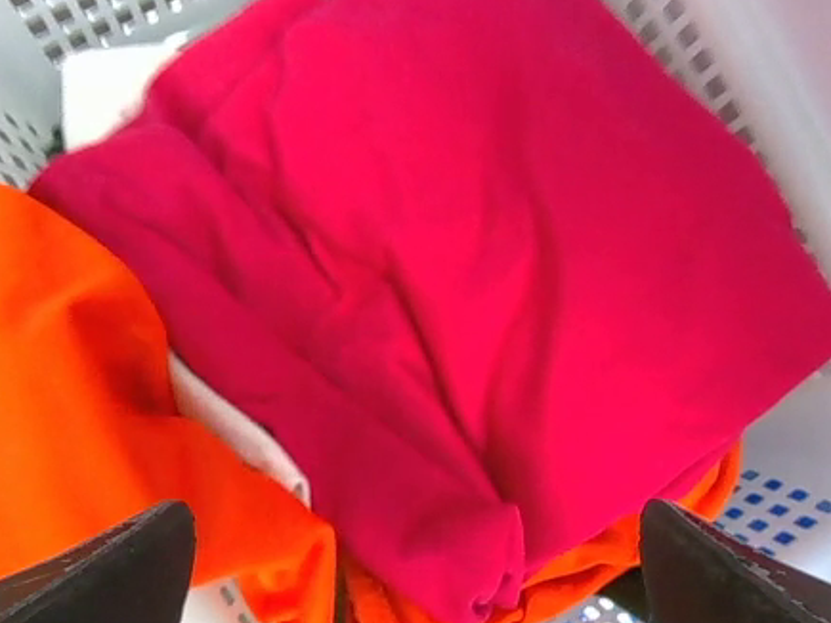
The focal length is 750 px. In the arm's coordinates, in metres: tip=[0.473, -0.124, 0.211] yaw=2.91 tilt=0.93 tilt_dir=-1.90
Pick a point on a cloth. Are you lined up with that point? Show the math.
Cloth: at (75, 436)
Going straight down, the gripper lands at: (380, 491)
Error right in the image ≈ -0.079 m
Error up in the image ≈ 0.015 m
Image right, in the arm's axes = (cos(yaw), sin(yaw)) = (cos(2.91), sin(2.91)) = (-0.973, 0.230)
Image up, in the arm's axes = (-sin(yaw), cos(yaw)) = (-0.230, -0.973)
Move = error right · image right + error up · image up = -0.079 · (-0.973, 0.230) + 0.015 · (-0.230, -0.973) = (0.073, -0.033) m
New position = tip + move = (0.473, -0.124) + (0.073, -0.033) = (0.546, -0.157) m
Distance to move = √(0.073² + (-0.033)²) = 0.080 m
Lined up (within 0.02 m)? 0.080 ≥ 0.02, so no
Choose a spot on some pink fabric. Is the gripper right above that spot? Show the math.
Pink fabric: at (419, 211)
Going straight down, the gripper lands at: (380, 491)
Error right in the image ≈ 0.013 m
Error up in the image ≈ 0.093 m
Image right, in the arm's axes = (cos(yaw), sin(yaw)) = (cos(2.91), sin(2.91)) = (-0.973, 0.230)
Image up, in the arm's axes = (-sin(yaw), cos(yaw)) = (-0.230, -0.973)
Move = error right · image right + error up · image up = 0.013 · (-0.973, 0.230) + 0.093 · (-0.230, -0.973) = (-0.034, -0.087) m
New position = tip + move = (0.473, -0.124) + (-0.034, -0.087) = (0.439, -0.211) m
Distance to move = √((-0.034)² + (-0.087)²) = 0.093 m
Lined up (within 0.02 m)? 0.093 ≥ 0.02, so no
